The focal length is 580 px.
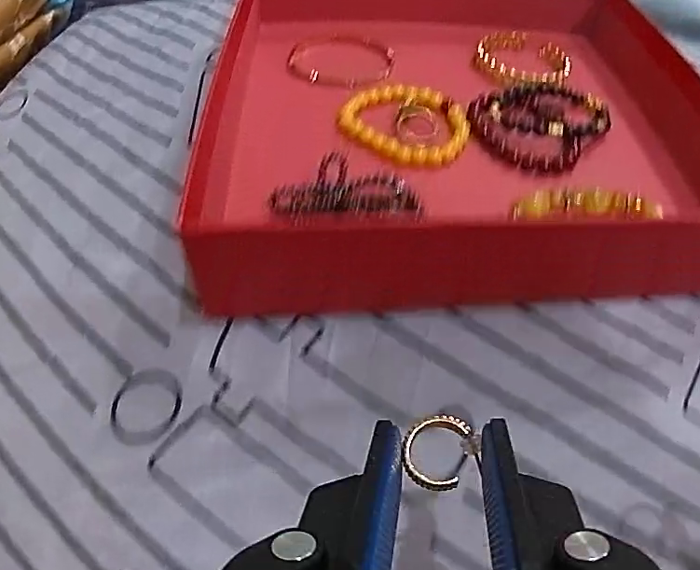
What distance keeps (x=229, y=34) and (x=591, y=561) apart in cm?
25.2

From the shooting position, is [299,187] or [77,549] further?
[299,187]

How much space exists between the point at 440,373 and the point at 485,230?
2.08 inches

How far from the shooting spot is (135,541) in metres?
0.156

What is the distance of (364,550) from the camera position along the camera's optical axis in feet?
0.261

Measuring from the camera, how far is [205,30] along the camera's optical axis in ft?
1.145

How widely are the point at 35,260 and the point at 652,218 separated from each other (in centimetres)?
24.5

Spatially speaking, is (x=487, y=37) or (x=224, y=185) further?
(x=487, y=37)

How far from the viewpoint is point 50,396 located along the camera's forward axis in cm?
18.5

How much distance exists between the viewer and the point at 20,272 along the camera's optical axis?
0.219 metres

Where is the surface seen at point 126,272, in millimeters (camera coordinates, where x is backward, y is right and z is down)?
(-221, -91, -5)

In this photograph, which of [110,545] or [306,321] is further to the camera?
[306,321]

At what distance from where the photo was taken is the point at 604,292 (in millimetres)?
207

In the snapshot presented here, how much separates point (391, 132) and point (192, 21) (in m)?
0.188

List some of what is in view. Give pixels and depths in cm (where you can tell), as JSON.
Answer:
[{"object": "lilac bedspread", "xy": [64, 566], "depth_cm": 14.9}, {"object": "shallow square red tray", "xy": [486, 263], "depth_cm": 18.8}, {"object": "small gold open-hoop earring", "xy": [432, 460]}, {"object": "amber bead bracelet", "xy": [400, 129]}]

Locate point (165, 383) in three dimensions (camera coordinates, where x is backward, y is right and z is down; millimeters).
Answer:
(-191, -65, 34)

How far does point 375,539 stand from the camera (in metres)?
0.083

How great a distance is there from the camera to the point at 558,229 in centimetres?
17.5
